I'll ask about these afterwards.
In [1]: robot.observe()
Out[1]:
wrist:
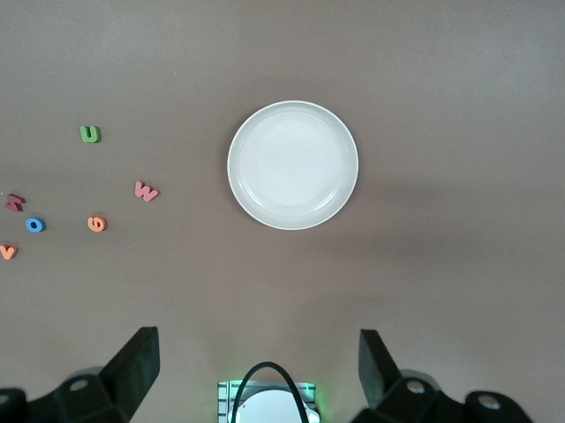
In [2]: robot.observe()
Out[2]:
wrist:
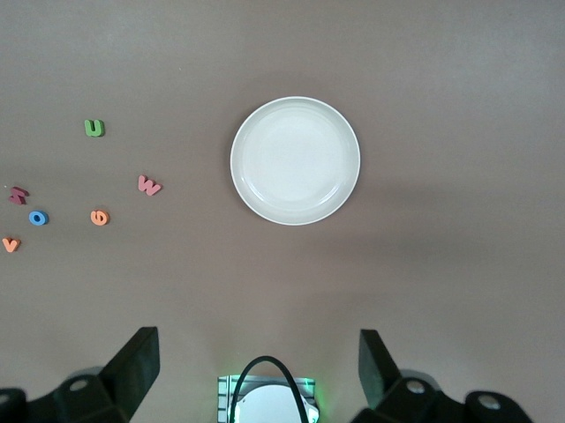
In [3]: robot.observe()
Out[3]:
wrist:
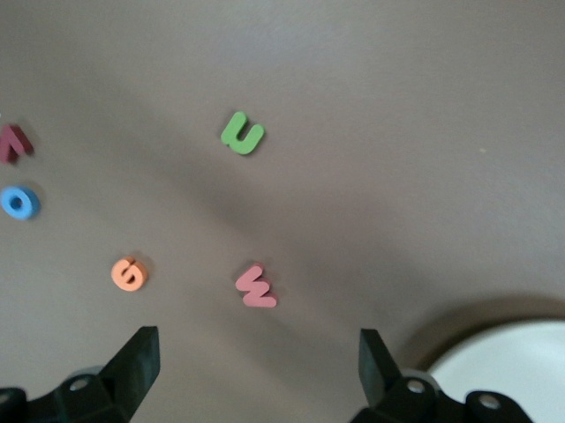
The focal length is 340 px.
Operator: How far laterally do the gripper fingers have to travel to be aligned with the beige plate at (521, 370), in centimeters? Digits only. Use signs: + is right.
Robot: 19.3
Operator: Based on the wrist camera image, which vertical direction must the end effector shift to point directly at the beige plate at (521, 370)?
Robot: down
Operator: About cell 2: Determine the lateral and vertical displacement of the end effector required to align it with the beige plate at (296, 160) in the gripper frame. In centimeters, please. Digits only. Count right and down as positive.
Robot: 3.3, -9.8
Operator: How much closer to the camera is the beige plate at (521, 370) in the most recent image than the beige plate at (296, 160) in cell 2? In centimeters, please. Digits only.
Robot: 28.2
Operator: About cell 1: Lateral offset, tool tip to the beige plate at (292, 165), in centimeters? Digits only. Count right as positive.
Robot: 2.7
